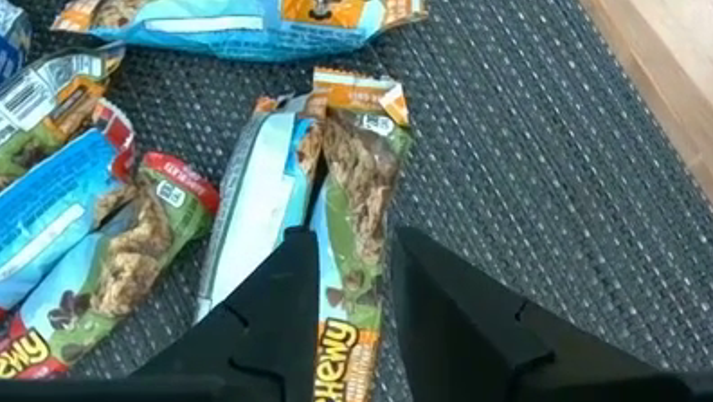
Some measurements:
Pixel 177,191: more than 15 cm from the lens or not?
(a) No (b) Yes
b
Please tell me the depth of pixel 523,143 as seen from the camera.
(a) 47.6 cm (b) 32.9 cm (c) 22.7 cm (d) 68.9 cm
c
which one is more distant pixel 328,228 or pixel 305,375
(a) pixel 305,375 (b) pixel 328,228
b
How far apart, point to point, are pixel 523,143 and pixel 243,262?
(a) 7.2 cm (b) 11.4 cm (c) 28.3 cm (d) 17.9 cm
b
Tell me the distance between the camera and pixel 243,262.
(a) 42.3 cm (b) 20.0 cm
b
depth from camera for pixel 596,213
(a) 32.9 cm (b) 15.4 cm (c) 22.5 cm
c
